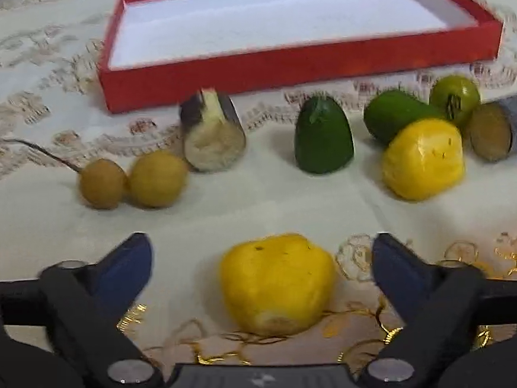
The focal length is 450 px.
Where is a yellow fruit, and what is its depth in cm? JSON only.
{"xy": [277, 282], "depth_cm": 15.2}
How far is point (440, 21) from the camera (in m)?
0.403
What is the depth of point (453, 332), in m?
0.068
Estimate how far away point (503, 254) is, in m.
0.176
